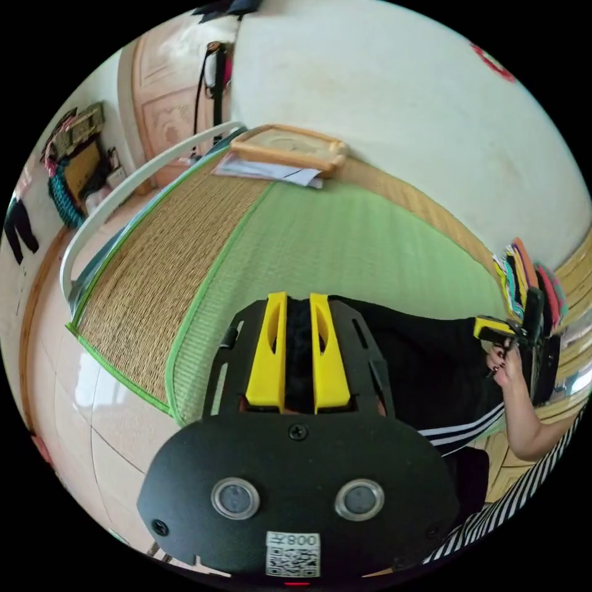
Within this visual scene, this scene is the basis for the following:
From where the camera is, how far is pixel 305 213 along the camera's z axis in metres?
0.383

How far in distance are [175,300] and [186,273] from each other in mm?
53

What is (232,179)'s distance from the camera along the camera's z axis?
39.1 centimetres

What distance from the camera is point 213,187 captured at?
366 mm

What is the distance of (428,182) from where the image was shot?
58.5cm

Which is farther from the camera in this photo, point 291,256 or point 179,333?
point 291,256

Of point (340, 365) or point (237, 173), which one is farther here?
point (237, 173)

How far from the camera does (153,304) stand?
233 mm

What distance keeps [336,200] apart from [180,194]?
422 millimetres

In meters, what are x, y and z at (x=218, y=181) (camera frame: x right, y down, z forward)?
(-0.217, -0.332, 0.378)

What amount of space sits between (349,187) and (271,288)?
447 mm

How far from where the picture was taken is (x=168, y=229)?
0.293 meters

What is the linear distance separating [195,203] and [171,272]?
0.658ft

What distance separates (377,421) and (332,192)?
21.23 inches

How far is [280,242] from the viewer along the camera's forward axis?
33.4 centimetres

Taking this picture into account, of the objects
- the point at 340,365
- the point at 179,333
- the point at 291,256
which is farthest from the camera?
the point at 291,256

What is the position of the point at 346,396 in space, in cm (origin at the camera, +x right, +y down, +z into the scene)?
(2.0, 3.8, 6.3)

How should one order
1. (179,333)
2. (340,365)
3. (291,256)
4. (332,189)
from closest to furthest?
(340,365), (179,333), (291,256), (332,189)

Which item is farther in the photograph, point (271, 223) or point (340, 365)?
point (271, 223)

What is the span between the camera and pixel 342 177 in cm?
49.3

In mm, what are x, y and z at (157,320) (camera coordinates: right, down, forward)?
(-228, 29, 226)

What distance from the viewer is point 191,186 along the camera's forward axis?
356 mm

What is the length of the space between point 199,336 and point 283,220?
0.952 feet
